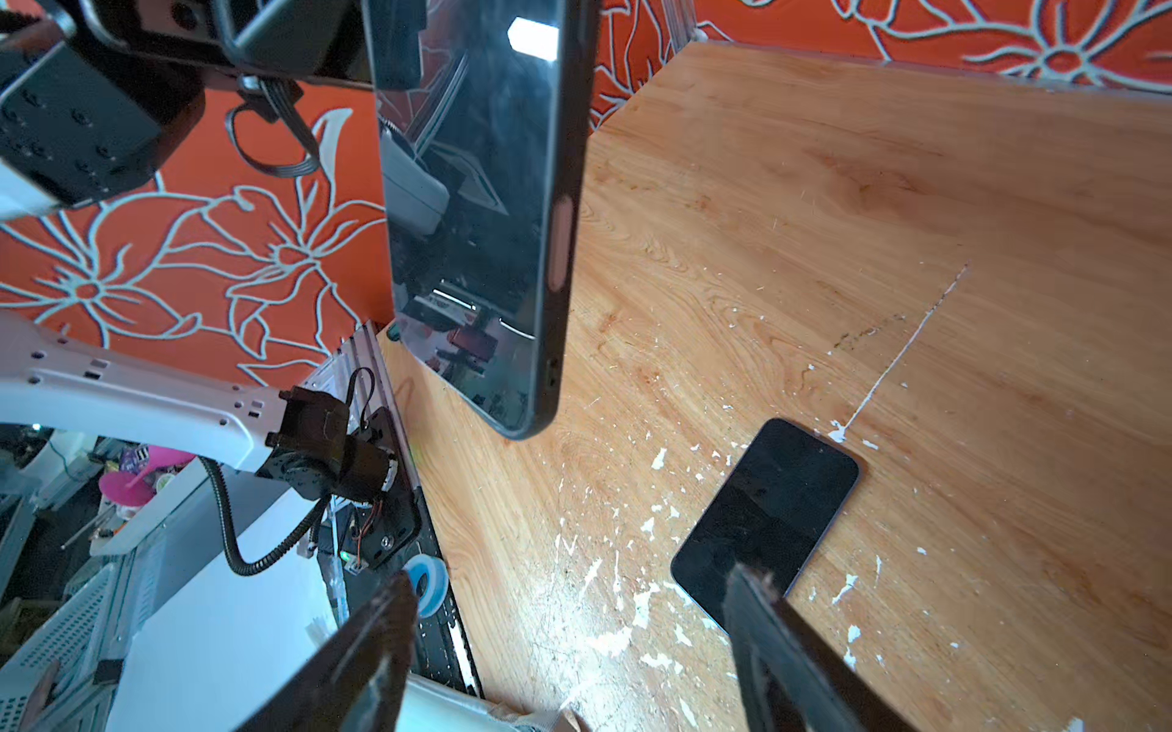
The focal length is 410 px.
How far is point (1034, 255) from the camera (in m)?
0.316
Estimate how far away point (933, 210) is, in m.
0.369
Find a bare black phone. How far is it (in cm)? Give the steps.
Location: (764, 513)
Edge pixels: (705, 612), (821, 439)
Apparent span = √((821 − 705)² + (612 − 439)²) = 208 px
Physical span ≈ 14.7 cm
Depth = focal length × physical span / apparent span = 410 × 14.7 / 208 = 29.0 cm
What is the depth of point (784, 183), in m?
0.459
